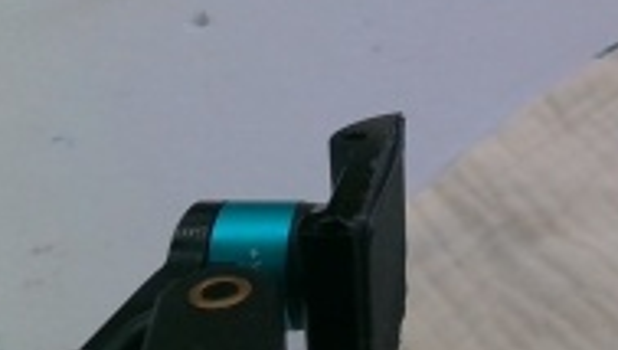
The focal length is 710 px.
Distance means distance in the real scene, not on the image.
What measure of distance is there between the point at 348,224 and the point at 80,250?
0.451ft

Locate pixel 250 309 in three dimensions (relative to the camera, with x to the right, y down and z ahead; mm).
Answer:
(-5, 13, 71)

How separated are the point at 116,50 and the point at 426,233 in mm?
117

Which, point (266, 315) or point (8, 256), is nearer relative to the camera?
point (266, 315)

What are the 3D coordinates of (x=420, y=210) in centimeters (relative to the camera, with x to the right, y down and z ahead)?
(3.2, 1.0, 19.8)

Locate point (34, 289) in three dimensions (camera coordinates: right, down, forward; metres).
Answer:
(-0.065, 0.028, 0.193)

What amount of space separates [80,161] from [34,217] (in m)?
0.019

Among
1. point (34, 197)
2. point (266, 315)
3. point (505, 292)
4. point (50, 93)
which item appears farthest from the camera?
point (50, 93)

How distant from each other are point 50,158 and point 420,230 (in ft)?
0.345

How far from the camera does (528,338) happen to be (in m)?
0.174

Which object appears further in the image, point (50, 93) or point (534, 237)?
point (50, 93)

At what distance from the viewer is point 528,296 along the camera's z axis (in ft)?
0.593

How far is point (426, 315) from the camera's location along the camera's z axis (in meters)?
0.180

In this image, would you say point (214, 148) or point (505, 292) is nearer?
point (505, 292)

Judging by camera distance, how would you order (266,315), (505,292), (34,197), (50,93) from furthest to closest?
(50,93)
(34,197)
(505,292)
(266,315)

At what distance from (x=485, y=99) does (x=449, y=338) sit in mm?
80

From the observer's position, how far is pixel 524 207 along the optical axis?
0.643 ft

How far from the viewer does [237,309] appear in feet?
0.233

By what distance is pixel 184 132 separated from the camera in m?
0.219

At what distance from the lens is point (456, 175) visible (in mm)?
204

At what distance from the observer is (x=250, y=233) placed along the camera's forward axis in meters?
0.084

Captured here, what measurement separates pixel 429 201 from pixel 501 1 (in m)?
0.090

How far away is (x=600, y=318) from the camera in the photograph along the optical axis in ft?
0.575
